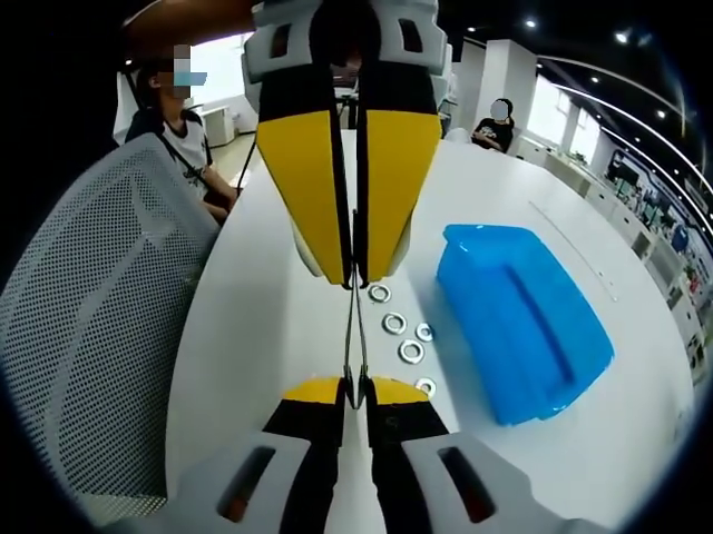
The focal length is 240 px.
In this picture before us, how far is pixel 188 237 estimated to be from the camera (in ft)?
0.691

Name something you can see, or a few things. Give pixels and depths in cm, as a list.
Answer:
- blue rectangular plastic container (524,317): 18.6 cm
- white table (256,334): 16.1 cm

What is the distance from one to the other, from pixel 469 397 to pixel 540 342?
100 millimetres

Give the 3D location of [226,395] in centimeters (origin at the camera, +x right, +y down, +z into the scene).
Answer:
(-8.8, 8.2, 12.4)

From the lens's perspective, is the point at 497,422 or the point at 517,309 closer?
the point at 497,422

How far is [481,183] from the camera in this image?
1.408 ft

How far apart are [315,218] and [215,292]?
175 millimetres

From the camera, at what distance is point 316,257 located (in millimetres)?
61

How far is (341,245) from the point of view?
0.061 meters

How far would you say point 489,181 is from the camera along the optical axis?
44.4cm

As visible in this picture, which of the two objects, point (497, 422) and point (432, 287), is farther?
point (432, 287)

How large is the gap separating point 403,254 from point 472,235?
0.160 meters

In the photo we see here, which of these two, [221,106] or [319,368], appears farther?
[221,106]

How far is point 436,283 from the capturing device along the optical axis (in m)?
0.213

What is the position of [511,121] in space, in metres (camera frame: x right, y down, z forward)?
(1.466, -1.454, 1.562)

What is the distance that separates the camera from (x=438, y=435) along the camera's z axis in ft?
0.202

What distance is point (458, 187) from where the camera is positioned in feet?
1.270

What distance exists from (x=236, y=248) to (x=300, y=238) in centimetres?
20.3
